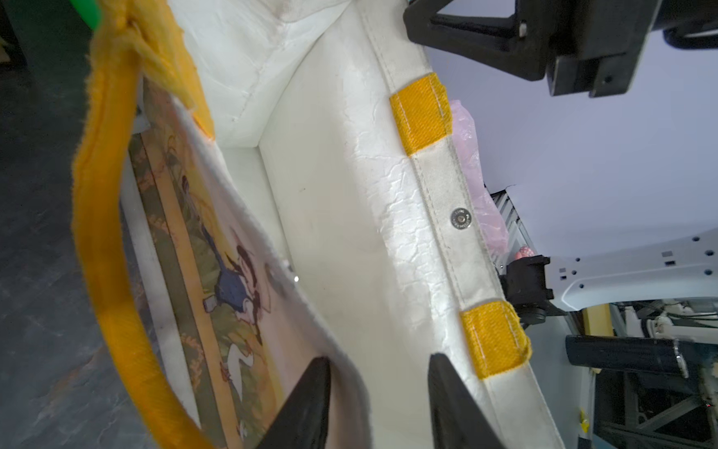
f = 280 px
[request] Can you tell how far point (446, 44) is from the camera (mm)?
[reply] Approximately 152 mm.
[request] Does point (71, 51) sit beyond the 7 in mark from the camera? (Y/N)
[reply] Y.
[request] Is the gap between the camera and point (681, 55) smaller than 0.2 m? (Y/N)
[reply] N.
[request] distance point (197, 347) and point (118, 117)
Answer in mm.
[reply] That's roughly 191 mm.
